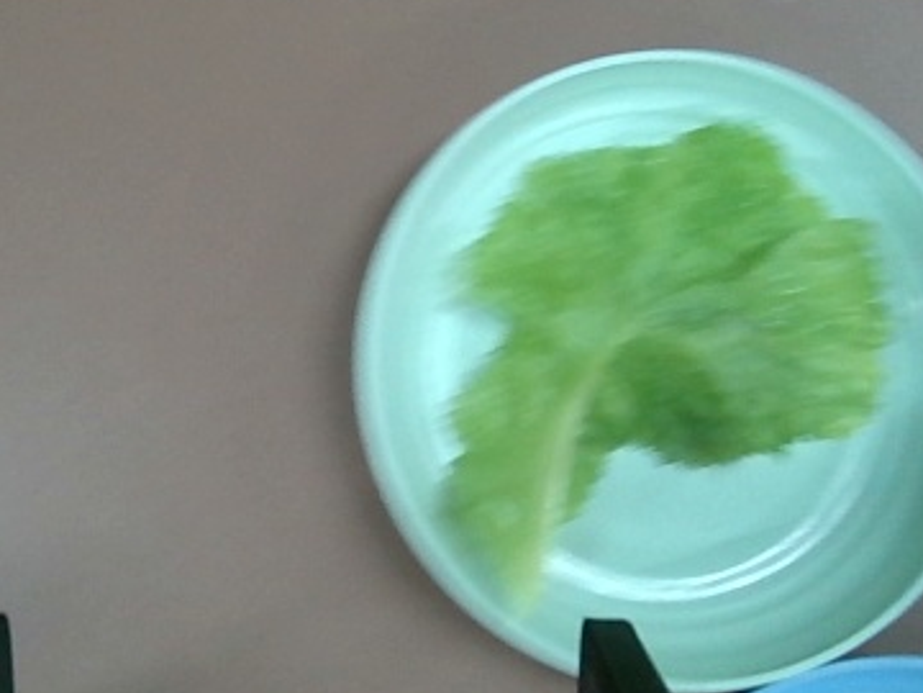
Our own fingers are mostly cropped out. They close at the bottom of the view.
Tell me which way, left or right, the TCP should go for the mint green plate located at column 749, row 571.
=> right
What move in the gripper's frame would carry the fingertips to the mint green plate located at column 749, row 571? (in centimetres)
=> right 13.4 centimeters, down 3.6 centimeters and forward 14.5 centimeters
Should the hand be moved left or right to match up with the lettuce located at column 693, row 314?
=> right
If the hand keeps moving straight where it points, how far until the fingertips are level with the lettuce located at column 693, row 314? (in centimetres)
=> 14.5 centimeters
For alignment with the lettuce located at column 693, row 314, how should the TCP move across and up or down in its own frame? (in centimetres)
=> right 11.3 centimeters and up 4.6 centimeters
